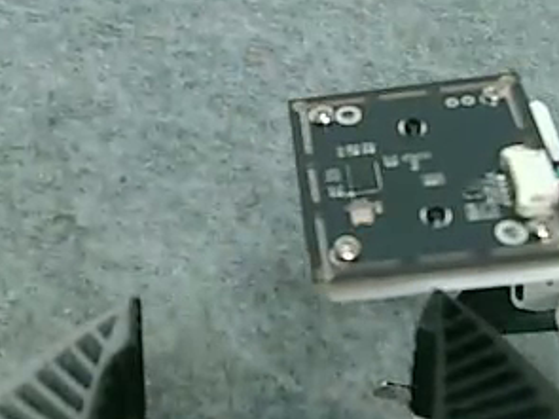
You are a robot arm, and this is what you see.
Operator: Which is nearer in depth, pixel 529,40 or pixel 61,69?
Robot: Pixel 61,69.
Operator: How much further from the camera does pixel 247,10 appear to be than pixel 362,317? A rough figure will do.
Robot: Roughly 4 centimetres.
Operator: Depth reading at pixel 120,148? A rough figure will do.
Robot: Roughly 22 centimetres.
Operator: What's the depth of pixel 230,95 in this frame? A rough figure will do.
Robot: Roughly 24 centimetres.
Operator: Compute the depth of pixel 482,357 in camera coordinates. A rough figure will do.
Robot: Roughly 12 centimetres.
